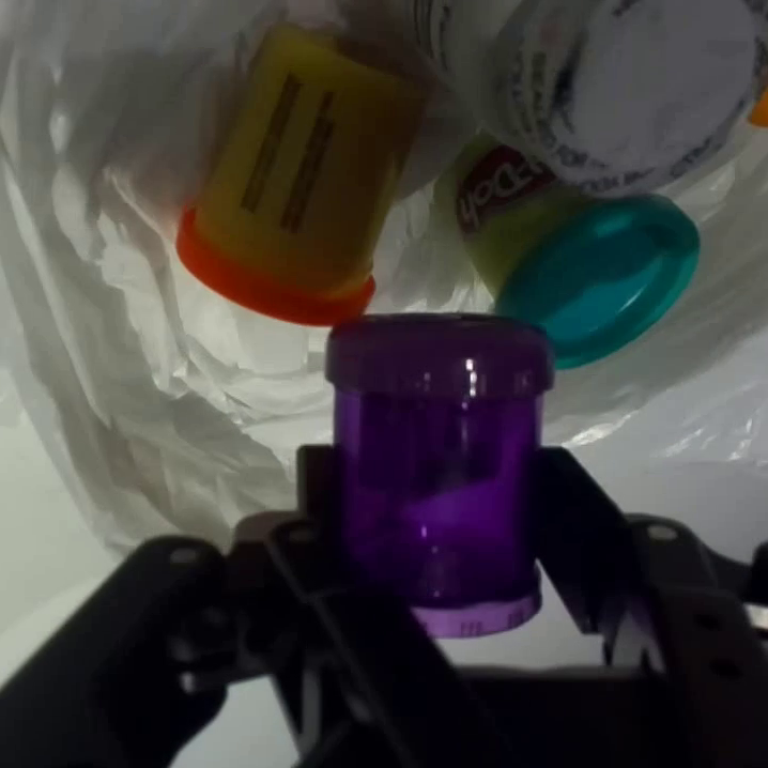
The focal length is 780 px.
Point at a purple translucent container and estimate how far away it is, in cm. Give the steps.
Pixel: (440, 379)
Opposite edges: (341, 475), (526, 475)
Size in the image = 526 - 341 = 185 px
Physical size ≈ 3.3 cm
Depth = focal length * physical size / size in the image = 780 * 3.3 / 185 = 13.9 cm
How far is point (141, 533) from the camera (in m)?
0.200
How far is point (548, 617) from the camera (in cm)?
46.4
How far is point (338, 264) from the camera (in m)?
0.179
